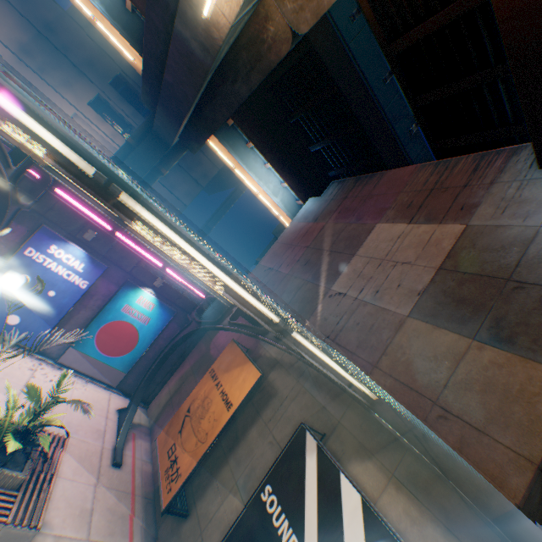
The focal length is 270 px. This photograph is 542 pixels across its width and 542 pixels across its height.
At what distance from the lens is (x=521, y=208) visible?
6.45 m

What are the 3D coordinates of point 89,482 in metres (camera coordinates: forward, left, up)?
(7.91, 5.30, -6.17)

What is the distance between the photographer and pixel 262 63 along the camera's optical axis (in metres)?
9.23

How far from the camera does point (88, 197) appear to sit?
7547 millimetres

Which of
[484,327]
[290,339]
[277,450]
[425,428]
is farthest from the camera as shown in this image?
[277,450]

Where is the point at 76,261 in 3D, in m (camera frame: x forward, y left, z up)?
(10.87, 7.79, 0.39)

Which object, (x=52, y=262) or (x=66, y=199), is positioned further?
(x=52, y=262)

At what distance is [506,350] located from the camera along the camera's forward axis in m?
4.96

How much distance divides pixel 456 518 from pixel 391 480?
103cm

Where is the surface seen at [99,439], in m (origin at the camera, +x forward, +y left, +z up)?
(9.52, 6.02, -5.93)

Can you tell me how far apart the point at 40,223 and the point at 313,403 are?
11633 millimetres

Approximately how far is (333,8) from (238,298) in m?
11.9

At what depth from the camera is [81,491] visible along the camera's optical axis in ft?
24.7

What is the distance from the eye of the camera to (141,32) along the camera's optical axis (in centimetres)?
1448

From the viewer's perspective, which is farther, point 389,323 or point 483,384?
point 389,323

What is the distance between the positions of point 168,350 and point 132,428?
133 inches

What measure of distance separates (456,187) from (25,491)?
14.2m

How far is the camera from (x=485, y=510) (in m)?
2.94

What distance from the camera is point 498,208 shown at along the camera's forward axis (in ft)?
22.5

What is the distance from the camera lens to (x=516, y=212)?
21.2 feet

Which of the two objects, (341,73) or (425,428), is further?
(341,73)

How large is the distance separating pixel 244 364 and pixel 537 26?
9.99 m

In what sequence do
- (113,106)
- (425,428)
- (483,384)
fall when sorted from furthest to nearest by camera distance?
(113,106) > (483,384) > (425,428)
